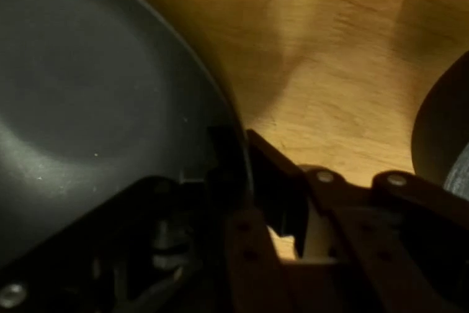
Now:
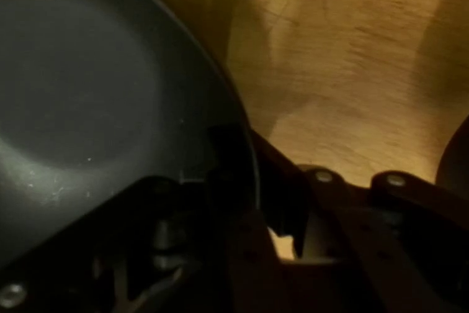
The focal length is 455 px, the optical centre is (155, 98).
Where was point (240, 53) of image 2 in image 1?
[242, 21]
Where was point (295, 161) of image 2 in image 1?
[290, 117]
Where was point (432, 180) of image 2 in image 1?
[409, 137]
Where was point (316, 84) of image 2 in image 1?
[307, 48]
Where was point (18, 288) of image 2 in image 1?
on the gripper
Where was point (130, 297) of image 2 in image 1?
on the gripper
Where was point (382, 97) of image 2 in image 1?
[365, 60]
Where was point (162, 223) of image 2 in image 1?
on the gripper
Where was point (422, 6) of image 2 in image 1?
out of view
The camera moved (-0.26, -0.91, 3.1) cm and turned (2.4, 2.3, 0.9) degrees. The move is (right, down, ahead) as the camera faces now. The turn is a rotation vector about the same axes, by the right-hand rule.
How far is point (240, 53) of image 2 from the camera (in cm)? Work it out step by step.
In image 1: (242, 21)
Lens distortion: small
With the camera's turn undone = (242, 21) rotated by (-2.4, -2.3, -0.9) degrees = (222, 40)
Shift in x = 222 - 240 = -18 px
Pixels from centre = 222 - 155 = 67 px
Depth = (focal length × move right - pixels from centre × move ahead) / shift = (455 × (-0.26) - 67 × 3.1) / (-18) = (-118.3 - 207.7) / (-18) = -326 / (-18) = 18.1 cm
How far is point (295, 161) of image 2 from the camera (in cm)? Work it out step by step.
In image 1: (290, 117)
Lens distortion: small
With the camera's turn undone = (290, 117) rotated by (-2.4, -2.3, -0.9) degrees = (271, 134)
Shift in y = 134 - 161 = -27 px
Pixels from centre = 134 - 98 = 36 px
Depth = (focal length × move down - pixels from centre × move ahead) / shift = (455 × (-0.91) - 36 × 3.1) / (-27) = (-414.05 - 111.6) / (-27) = -525.65 / (-27) = 19.5 cm
